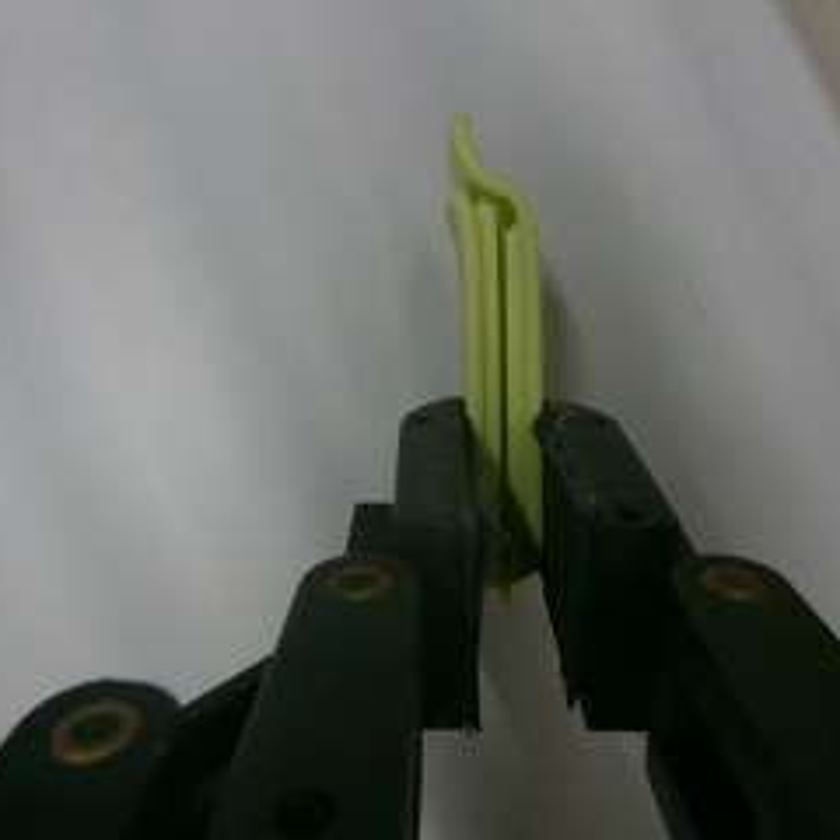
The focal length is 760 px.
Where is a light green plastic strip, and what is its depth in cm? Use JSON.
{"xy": [488, 211], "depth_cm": 8.6}
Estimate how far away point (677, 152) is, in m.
0.139
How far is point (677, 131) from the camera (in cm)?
13.9
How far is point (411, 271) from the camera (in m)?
0.130
